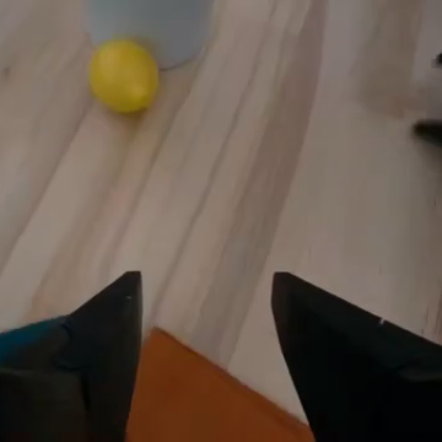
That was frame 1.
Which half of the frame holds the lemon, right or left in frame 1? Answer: Left
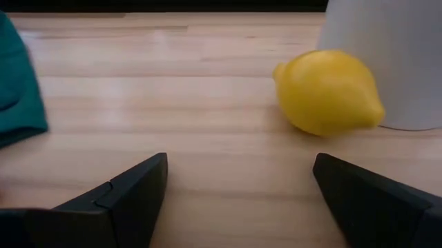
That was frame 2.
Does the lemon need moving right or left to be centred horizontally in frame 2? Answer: Left
